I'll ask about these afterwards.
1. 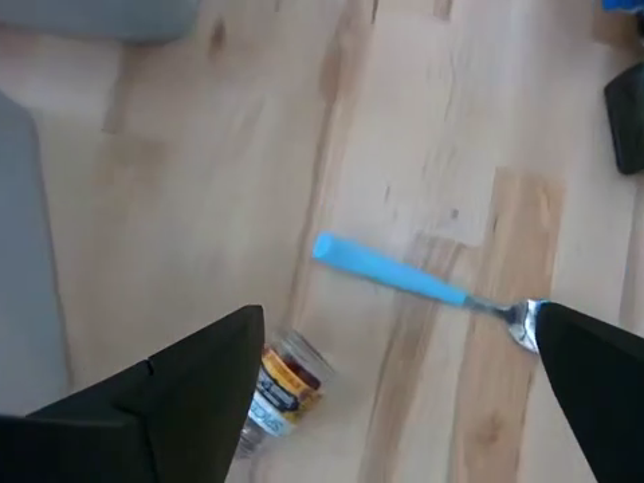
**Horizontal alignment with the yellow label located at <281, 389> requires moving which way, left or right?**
left

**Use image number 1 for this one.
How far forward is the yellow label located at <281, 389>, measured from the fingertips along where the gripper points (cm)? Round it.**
approx. 6 cm

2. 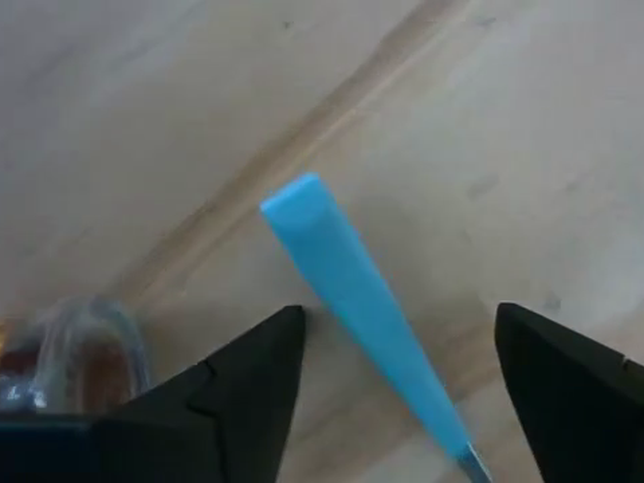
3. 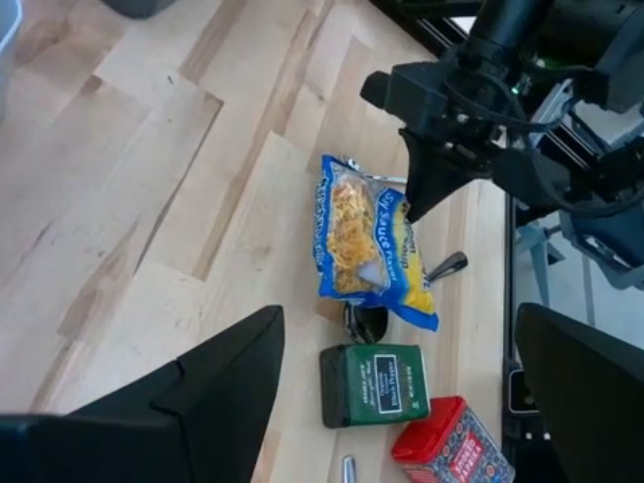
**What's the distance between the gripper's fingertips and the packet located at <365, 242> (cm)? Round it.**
approx. 23 cm

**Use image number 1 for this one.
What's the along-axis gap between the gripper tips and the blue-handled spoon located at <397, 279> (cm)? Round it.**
approx. 12 cm

